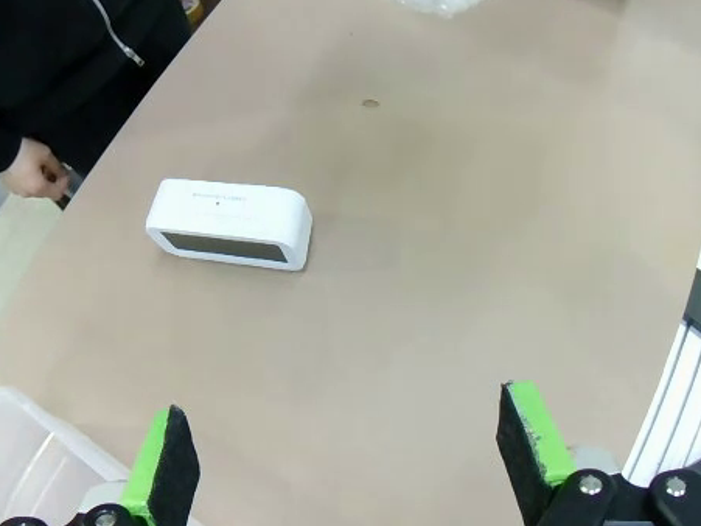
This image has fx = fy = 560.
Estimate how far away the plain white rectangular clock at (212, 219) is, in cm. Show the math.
Actual size: about 13.8 cm
Opposite edges: (149, 212), (309, 232)
Size in the image = sqrt((309 - 149)^2 + (232 - 212)^2) = 161 px
Depth = focal length * actual size / size in the image = 560 * 13.8 / 161 = 48.0 cm
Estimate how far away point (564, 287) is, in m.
0.46
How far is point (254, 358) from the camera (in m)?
0.48
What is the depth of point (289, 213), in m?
0.45
